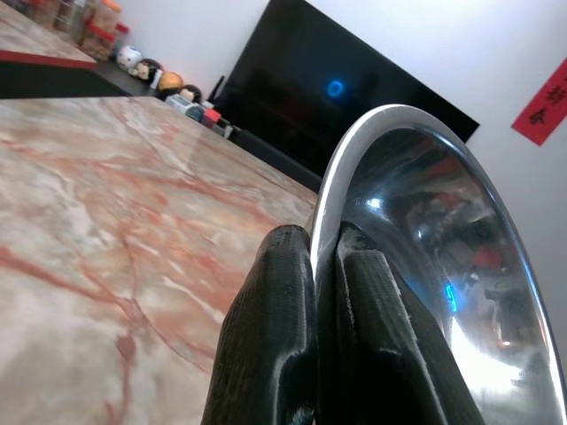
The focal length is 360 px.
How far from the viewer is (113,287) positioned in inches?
12.13

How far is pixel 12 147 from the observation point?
0.404m

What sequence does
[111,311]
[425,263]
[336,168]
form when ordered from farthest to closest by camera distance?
[111,311], [425,263], [336,168]

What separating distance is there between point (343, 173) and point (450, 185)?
109 mm

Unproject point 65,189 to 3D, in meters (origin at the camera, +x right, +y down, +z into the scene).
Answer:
(-0.239, -0.025, 0.389)

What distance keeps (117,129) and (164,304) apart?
408mm

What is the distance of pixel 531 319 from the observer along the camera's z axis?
0.186 m

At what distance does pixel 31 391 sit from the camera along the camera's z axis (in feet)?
0.684

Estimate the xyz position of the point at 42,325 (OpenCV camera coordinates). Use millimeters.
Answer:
(-166, 77, 245)

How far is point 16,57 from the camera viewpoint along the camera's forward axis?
683 mm

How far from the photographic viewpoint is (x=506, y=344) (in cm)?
18.7

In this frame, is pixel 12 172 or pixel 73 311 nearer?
pixel 73 311

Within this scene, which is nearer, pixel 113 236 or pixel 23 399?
pixel 23 399

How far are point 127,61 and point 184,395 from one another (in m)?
1.743

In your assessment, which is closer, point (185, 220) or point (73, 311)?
point (73, 311)

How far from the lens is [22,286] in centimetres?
26.2

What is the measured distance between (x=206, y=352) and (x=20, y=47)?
2.469 ft

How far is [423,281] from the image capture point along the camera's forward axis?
190 mm

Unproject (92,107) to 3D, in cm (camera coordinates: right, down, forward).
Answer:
(-34.6, -18.8, 64.1)

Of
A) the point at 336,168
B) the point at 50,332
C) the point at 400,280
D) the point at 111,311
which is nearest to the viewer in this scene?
the point at 400,280

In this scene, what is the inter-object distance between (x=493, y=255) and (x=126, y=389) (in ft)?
0.797

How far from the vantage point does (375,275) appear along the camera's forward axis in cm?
6.9

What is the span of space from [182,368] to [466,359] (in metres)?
0.200
